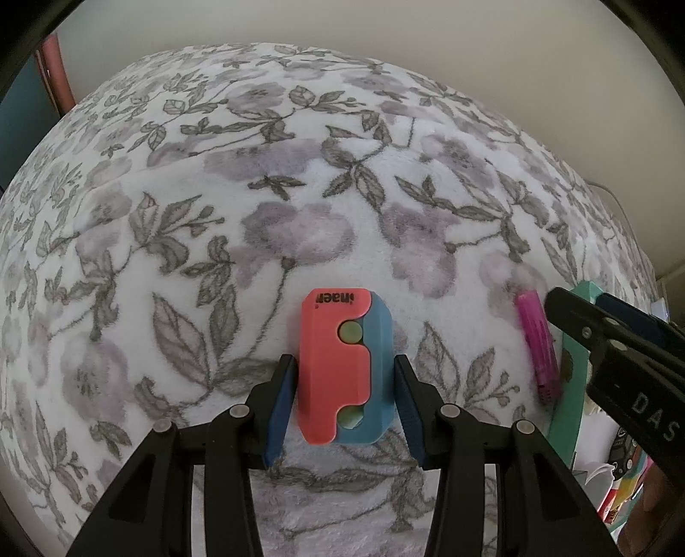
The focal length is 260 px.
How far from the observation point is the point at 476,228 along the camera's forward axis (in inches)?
6.75

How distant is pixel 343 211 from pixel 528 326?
14.6 cm

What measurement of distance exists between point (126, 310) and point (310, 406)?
12.3cm

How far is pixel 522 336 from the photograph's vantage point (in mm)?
148

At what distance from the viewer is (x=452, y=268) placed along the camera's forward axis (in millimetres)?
157

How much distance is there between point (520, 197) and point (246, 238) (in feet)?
0.763

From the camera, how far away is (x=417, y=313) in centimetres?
14.3

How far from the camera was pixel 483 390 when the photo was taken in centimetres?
13.3

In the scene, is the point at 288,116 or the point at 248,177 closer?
the point at 248,177

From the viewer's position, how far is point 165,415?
105 millimetres

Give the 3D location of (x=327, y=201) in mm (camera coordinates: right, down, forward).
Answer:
(-9, -60, 161)

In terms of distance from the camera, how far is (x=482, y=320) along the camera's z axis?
148mm

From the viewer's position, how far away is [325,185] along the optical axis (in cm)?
16.5

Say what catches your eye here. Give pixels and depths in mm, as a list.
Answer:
- coral-and-blue plastic block [346, 369]: 106 mm

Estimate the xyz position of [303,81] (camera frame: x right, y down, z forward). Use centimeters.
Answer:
(-4.2, -23.7, 21.9)

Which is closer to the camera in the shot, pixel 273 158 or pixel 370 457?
pixel 370 457

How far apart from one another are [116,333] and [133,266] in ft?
0.145

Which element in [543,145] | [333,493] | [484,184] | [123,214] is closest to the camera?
[333,493]
